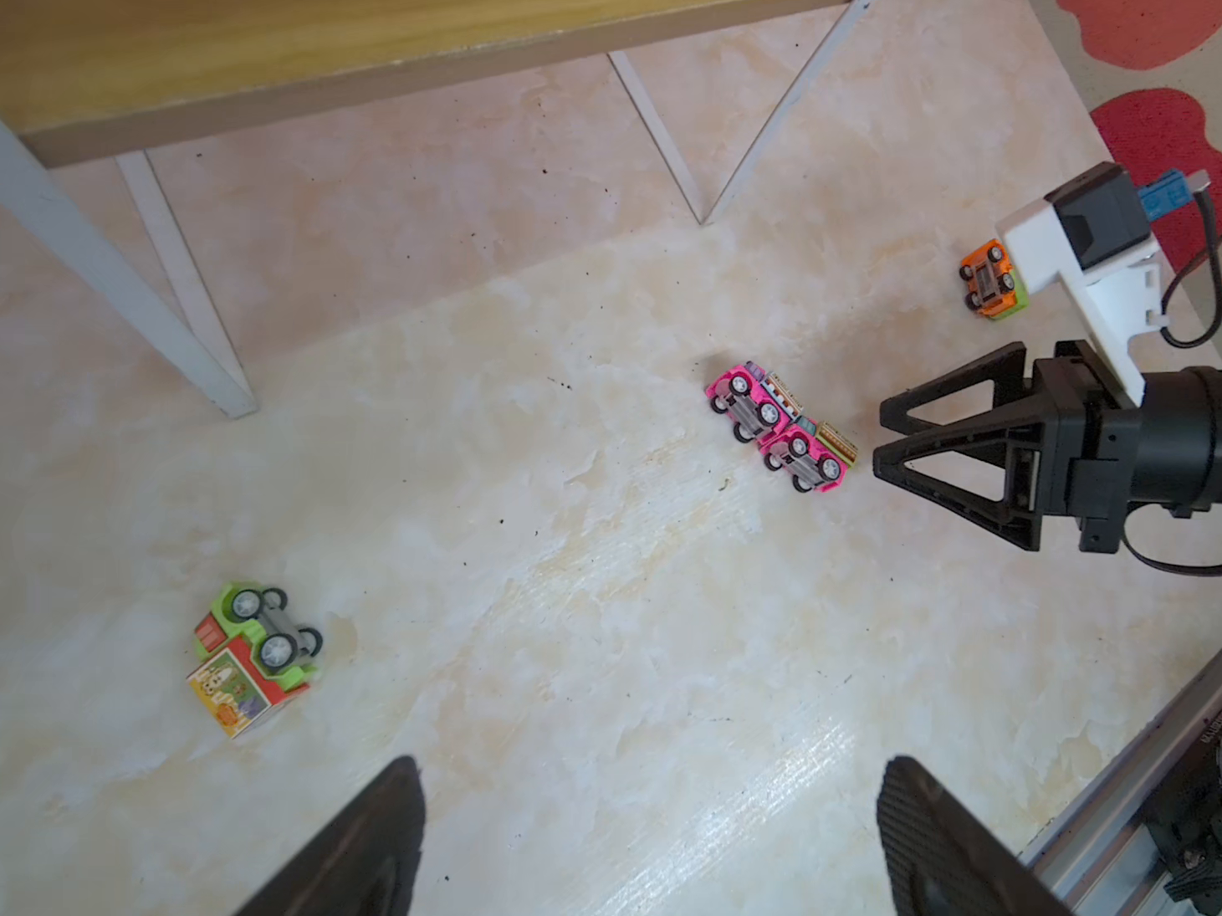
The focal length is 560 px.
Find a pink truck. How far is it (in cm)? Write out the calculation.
Position in the image: (748, 394)
Edges: (728, 371), (778, 433)
Span in the image = sqrt((778 - 728)**2 + (433 - 371)**2) = 80 px
Physical span ~ 4.4 cm
Depth = focal length * physical span / span in the image = 560 * 4.4 / 80 = 30.8 cm
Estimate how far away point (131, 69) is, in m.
0.132
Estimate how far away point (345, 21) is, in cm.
15.2
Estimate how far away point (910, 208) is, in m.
0.437
